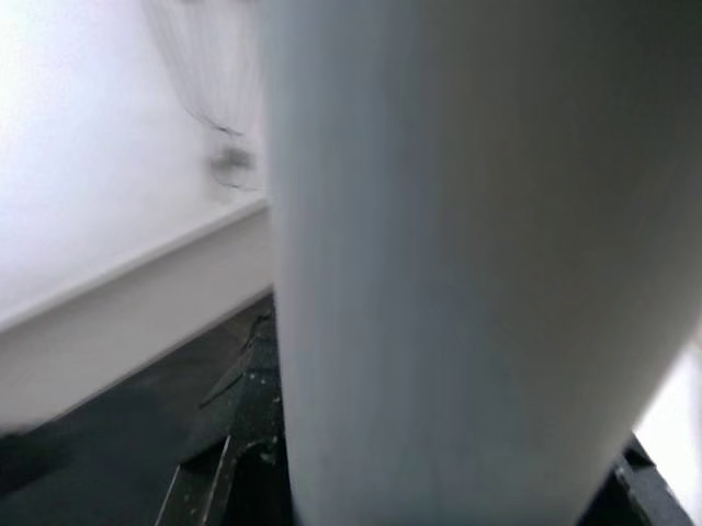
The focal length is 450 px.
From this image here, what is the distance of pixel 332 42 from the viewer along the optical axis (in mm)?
60

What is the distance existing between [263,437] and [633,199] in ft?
0.196

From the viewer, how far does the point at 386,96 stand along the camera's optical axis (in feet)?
0.179

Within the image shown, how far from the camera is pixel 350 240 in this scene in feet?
0.203

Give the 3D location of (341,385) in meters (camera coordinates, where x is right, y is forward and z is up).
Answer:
(-0.002, 0.070, -0.020)

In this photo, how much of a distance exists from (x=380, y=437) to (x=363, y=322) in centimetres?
2.0

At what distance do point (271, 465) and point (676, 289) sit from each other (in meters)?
0.061

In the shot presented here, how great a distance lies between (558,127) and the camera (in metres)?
0.052

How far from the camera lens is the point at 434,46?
0.184ft

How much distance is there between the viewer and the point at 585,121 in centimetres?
5.2

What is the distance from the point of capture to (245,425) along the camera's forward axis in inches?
2.66

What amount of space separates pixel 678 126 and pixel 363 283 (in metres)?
0.043

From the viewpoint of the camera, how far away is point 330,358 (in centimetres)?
7.1

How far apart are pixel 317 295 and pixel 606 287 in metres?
0.040

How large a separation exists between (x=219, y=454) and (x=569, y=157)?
61 millimetres

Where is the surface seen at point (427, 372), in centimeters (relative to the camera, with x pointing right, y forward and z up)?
(1.0, 6.1, -1.6)

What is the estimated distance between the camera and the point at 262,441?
0.067 meters

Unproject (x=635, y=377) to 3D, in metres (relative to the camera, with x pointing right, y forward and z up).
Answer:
(0.039, 0.061, -0.016)
